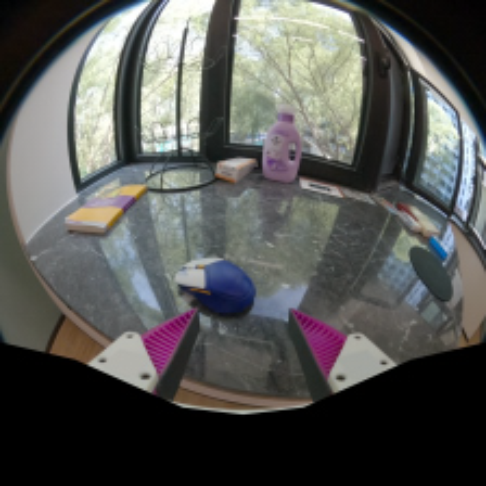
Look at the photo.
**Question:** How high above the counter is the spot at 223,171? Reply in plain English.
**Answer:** It's 1.3 inches up.

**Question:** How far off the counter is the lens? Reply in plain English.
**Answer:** The camera is at 8.3 inches.

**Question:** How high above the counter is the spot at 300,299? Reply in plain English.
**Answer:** It's 0.0 inches up.

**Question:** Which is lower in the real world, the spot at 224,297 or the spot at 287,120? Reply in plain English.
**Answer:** The spot at 224,297 is lower.

